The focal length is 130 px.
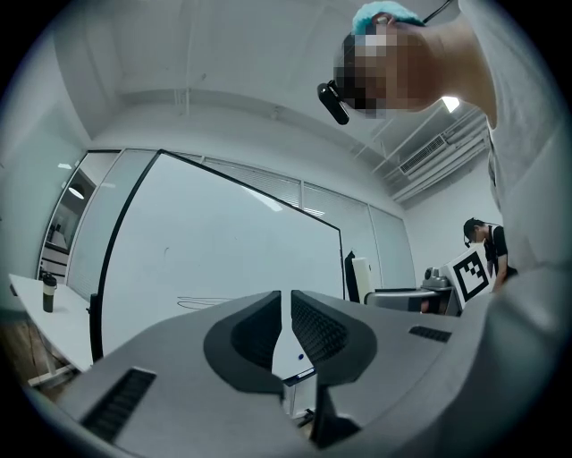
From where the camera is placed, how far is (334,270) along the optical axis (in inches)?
33.28

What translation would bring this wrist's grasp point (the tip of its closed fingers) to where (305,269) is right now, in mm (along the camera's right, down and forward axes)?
(92, 165, 576)

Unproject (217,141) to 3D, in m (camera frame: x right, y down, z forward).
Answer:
(-0.784, -0.990, 1.298)

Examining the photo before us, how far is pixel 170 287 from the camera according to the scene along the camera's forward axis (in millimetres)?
319

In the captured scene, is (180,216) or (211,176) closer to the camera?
(180,216)

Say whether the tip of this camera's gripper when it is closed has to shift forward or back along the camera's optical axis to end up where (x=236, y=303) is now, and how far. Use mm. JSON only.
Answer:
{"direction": "back", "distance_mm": 28}

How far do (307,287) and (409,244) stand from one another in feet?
8.726

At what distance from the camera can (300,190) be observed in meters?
1.448

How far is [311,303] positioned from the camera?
0.277 feet

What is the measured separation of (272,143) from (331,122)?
1014mm

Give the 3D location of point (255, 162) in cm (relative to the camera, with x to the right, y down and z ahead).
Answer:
(-33.7, -71.7, 136.9)

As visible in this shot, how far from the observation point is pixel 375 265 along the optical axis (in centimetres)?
146.9

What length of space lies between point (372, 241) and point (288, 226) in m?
1.435

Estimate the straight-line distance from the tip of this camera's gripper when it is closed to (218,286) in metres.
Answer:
0.414

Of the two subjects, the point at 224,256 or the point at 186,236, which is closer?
the point at 186,236

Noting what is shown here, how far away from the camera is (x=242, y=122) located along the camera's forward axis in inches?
60.14

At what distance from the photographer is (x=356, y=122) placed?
163.5 centimetres

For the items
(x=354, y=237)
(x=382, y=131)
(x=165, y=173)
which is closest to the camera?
(x=165, y=173)

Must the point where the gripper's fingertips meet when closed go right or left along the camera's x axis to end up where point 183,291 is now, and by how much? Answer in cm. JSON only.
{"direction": "left", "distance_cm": 32.9}

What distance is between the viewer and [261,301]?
0.285 feet

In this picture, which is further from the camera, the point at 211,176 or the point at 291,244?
the point at 291,244

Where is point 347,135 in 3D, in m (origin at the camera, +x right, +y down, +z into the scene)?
(1.035, -1.570, 1.914)

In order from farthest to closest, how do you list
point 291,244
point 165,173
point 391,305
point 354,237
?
point 354,237, point 291,244, point 165,173, point 391,305

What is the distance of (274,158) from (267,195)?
1032 millimetres

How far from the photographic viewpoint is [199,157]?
45.84 inches

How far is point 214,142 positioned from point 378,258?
2.435 m

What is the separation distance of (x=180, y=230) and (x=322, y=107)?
2.217 meters
